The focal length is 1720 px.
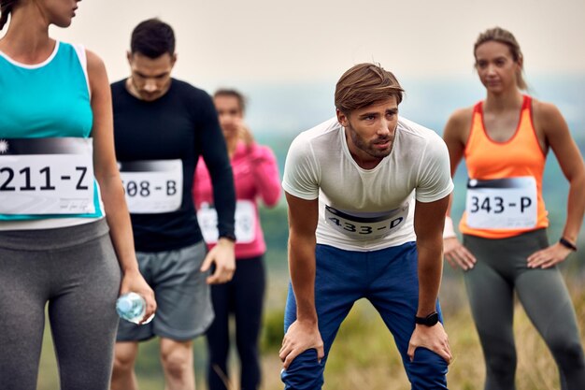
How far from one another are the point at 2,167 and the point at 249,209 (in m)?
5.46

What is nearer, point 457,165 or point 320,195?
point 320,195

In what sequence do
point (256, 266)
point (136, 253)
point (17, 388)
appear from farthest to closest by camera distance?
point (256, 266), point (136, 253), point (17, 388)

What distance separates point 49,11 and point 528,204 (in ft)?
12.2

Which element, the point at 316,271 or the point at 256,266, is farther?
the point at 256,266

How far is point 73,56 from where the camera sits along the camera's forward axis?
18.7ft

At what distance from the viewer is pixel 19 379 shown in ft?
17.9

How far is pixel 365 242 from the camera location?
6.95 m

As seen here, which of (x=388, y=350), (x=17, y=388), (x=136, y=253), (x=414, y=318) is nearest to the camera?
(x=17, y=388)

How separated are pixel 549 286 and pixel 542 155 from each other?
71cm

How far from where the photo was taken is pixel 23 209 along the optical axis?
5.55 meters

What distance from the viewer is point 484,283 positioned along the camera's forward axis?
865cm

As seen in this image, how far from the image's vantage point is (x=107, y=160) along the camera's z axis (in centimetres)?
593

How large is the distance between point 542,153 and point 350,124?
277 cm

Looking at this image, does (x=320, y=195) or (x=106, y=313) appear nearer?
(x=106, y=313)

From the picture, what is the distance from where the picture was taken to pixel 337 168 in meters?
6.31

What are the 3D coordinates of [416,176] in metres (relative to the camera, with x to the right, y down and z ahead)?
(0.45, -0.07, 6.24)

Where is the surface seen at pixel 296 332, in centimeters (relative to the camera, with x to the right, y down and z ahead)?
(2, 53, 665)

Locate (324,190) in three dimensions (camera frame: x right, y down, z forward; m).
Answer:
(0.12, -0.02, 6.48)

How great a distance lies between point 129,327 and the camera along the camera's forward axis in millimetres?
8607

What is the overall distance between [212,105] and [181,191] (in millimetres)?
452

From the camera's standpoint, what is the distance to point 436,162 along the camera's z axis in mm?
6189

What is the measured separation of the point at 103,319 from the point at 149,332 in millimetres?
3026
